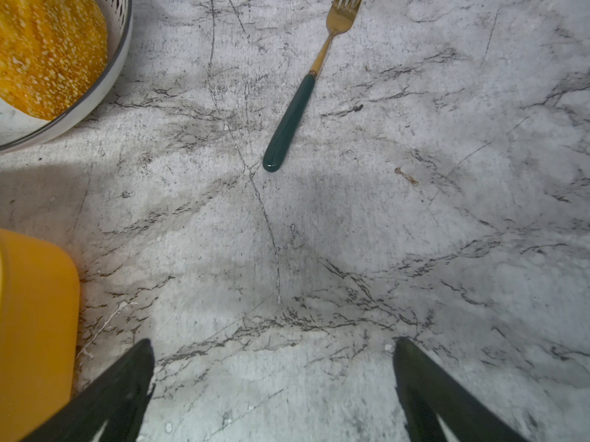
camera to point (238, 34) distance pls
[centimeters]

around 22.6 cm

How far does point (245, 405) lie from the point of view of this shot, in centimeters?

around 15.6 cm

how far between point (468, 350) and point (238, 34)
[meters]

around 0.294 m

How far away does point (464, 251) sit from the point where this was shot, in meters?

around 0.180 m

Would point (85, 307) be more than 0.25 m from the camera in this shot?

no

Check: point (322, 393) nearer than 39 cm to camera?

yes

